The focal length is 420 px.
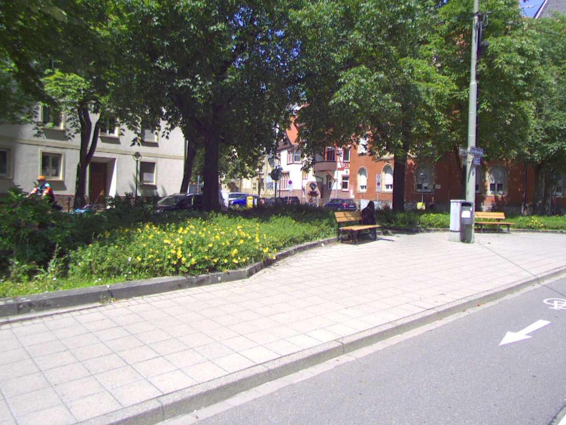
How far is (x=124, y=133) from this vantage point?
28.2m

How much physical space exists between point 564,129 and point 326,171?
3564 centimetres

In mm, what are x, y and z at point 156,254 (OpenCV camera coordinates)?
(-1840, 589, 5993)

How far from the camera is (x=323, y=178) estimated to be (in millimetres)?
61441

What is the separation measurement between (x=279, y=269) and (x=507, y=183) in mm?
38310

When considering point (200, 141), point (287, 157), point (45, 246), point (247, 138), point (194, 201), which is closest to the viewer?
point (45, 246)

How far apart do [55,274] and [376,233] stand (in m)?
10.6

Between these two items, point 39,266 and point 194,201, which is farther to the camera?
point 194,201

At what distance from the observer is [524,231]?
60.9 feet

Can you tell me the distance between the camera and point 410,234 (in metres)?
14.7

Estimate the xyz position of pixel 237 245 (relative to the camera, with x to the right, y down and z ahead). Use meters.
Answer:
(-0.77, 0.53, 7.05)

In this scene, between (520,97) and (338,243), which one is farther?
(520,97)

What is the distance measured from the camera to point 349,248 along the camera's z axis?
34.3 feet

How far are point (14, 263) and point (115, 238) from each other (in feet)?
4.43

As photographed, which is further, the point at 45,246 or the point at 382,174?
the point at 382,174

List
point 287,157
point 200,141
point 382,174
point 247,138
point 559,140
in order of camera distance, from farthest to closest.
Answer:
point 287,157 > point 382,174 > point 559,140 > point 247,138 > point 200,141

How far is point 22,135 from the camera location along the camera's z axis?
22.9 metres

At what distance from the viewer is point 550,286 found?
7.85 meters

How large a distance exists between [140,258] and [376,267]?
440 cm

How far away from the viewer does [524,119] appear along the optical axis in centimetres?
2044

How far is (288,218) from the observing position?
37.1 ft

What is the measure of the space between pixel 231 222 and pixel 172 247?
9.78ft

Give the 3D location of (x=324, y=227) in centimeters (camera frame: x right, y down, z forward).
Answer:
(114, 40, 1196)
